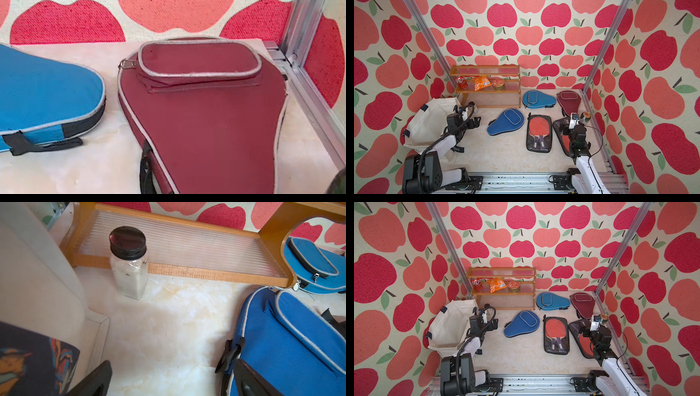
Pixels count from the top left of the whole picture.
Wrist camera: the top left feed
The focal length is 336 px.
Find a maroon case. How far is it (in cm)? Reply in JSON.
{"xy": [209, 132], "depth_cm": 32.9}
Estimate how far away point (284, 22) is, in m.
0.528
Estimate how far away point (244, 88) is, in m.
0.372
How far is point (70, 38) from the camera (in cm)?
53.6
